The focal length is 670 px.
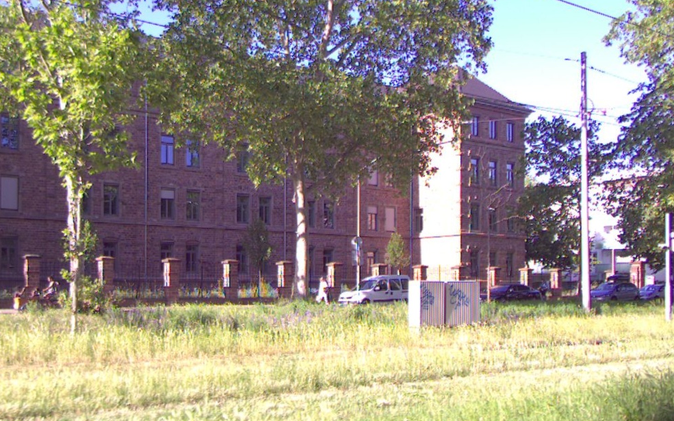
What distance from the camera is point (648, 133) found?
38588mm

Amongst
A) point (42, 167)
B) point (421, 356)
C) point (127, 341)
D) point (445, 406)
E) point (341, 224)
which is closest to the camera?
point (445, 406)

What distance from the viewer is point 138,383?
754cm

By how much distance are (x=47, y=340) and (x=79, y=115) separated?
4.54 m

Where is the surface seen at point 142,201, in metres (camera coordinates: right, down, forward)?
(-13.80, -0.65, 46.70)

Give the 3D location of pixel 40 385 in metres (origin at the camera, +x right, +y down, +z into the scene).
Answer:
(-3.30, 1.86, 6.99)

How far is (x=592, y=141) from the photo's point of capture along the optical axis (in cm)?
4017

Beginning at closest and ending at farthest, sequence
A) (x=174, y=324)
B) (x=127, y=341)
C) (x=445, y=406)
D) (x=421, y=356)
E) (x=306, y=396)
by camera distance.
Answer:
(x=445, y=406), (x=306, y=396), (x=421, y=356), (x=127, y=341), (x=174, y=324)

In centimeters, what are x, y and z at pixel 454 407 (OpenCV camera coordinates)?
(109, 178, 642)

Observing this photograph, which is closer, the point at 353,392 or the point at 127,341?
the point at 353,392

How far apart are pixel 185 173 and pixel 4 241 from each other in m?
13.9

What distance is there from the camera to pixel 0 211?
133ft

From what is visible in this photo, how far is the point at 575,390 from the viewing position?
24.3 feet

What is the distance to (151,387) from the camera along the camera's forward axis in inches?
301

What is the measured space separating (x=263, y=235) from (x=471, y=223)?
71.9ft

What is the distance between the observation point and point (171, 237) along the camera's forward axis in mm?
48073

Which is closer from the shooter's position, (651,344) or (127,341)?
(127,341)

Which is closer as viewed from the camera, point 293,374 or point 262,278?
point 293,374

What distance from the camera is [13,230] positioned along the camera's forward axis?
40931 mm

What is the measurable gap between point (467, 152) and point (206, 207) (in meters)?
23.4

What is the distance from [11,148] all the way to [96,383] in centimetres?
3881

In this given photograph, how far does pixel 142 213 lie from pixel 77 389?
41024 millimetres

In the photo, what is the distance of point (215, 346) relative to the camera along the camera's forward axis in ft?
40.8
